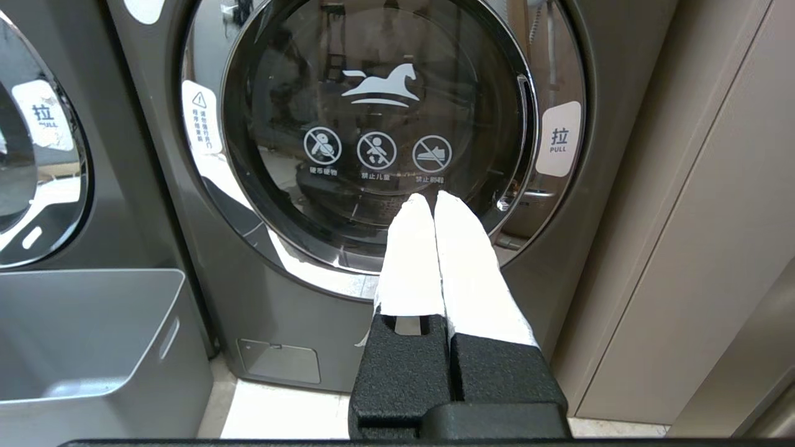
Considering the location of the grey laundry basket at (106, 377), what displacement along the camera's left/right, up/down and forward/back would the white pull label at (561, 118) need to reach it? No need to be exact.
836 mm to the left / 463 mm down / 361 mm forward
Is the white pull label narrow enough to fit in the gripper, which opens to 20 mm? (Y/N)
N
